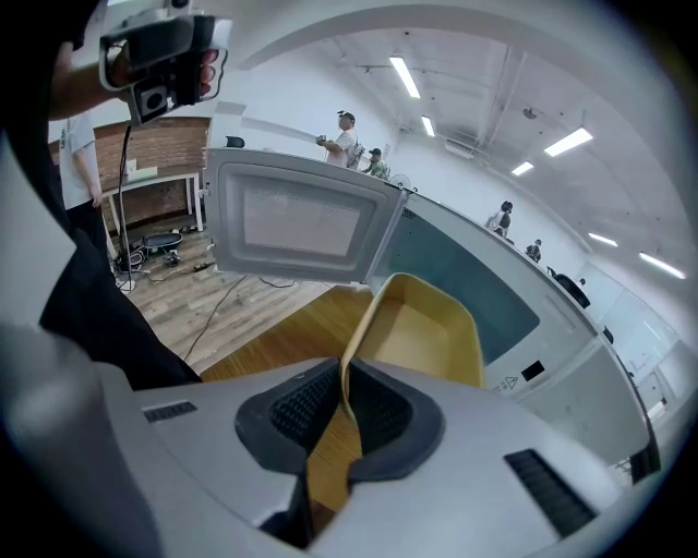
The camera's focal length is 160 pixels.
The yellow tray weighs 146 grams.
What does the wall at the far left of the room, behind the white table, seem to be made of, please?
Brick
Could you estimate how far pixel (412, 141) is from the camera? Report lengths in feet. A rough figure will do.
14 feet
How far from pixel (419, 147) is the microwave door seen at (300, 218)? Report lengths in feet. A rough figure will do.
20 feet
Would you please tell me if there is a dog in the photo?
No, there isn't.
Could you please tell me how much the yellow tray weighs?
146 grams
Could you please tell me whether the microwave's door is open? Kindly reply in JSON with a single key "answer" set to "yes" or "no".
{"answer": "yes"}
